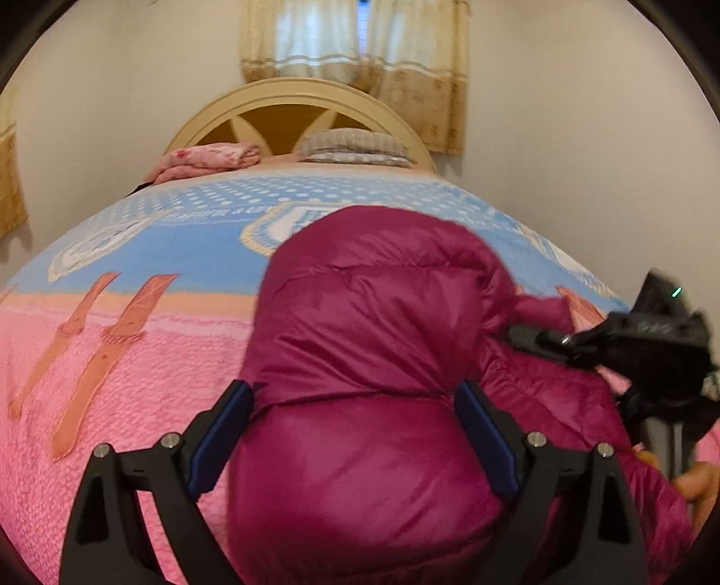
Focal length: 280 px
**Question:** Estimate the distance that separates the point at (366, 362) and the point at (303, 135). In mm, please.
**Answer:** 1671

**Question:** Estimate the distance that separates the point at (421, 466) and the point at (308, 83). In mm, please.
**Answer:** 1773

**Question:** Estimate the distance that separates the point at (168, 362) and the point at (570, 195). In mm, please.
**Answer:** 1726

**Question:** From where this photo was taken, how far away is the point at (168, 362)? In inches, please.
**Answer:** 7.6

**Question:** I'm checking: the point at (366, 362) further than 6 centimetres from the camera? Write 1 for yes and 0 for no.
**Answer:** 1

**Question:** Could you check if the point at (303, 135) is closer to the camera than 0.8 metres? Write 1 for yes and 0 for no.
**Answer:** 0

